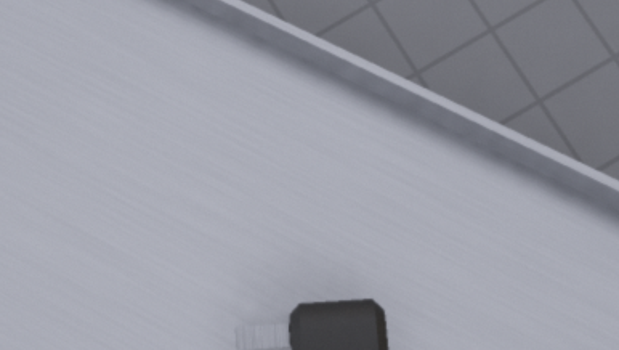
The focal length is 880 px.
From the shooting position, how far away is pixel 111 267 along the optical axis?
255 mm

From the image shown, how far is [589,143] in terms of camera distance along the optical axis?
0.265 meters

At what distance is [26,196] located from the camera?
0.259m

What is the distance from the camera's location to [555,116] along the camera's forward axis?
266 millimetres

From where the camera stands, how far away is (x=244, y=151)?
0.261 m

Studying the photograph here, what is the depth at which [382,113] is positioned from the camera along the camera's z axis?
263 mm
